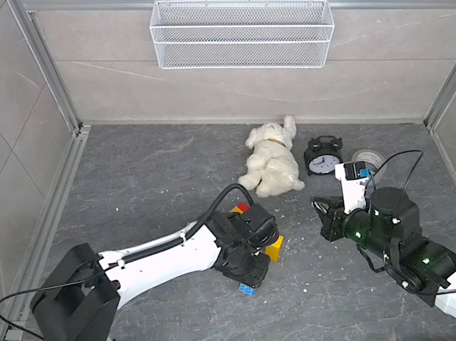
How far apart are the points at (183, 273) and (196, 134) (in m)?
0.697
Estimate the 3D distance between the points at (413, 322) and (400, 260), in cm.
37.1
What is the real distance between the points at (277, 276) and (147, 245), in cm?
48.0
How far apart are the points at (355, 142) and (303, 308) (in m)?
0.558
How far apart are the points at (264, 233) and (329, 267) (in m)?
0.327
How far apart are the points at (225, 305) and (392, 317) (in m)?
0.380
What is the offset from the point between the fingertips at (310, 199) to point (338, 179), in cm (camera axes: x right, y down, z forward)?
3.5, -4.5, -7.9
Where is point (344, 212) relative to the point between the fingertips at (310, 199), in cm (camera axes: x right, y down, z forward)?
4.1, 1.4, -9.5
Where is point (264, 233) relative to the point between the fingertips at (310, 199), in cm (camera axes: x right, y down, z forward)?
-10.2, 5.1, -9.2
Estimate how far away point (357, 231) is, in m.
0.650
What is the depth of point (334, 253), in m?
0.945
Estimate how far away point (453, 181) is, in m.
1.144
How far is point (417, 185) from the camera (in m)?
1.081
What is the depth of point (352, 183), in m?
0.670
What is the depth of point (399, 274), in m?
0.564
